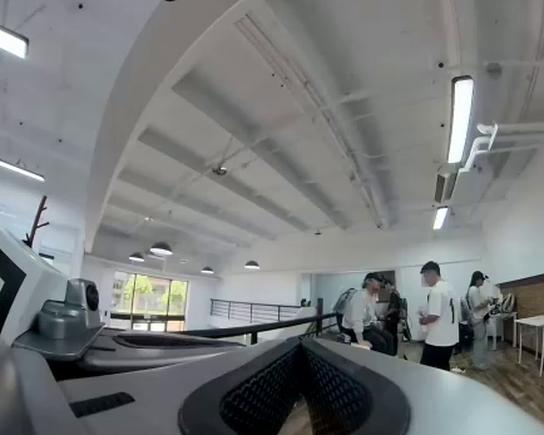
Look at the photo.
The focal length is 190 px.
Comparing point (x=275, y=231) with point (x=322, y=119), the nearer to the camera is point (x=322, y=119).
The distance from the camera to point (x=351, y=296) comes out to 2.01 m.
Seen from the camera, of point (x=240, y=280) and point (x=146, y=147) the further one is point (x=240, y=280).
